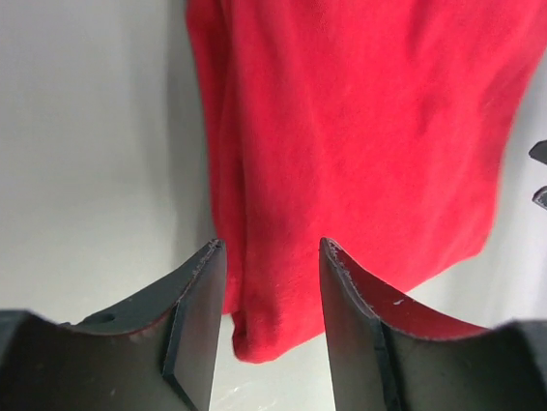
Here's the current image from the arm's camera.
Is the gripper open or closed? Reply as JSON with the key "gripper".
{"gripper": "open"}

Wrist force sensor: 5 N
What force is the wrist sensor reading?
The wrist force sensor reads 5 N.

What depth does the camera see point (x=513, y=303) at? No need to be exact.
about 17 inches

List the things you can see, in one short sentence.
I can see a piece of red fabric, a pale surface, two dark gripper fingers and small dark objects at the right edge.

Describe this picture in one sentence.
A robot gripper with two dark fingers is over a piece of red cloth lying on a pale, smooth surface.

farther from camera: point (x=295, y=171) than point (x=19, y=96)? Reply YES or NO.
YES

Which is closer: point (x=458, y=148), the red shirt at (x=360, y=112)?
the red shirt at (x=360, y=112)

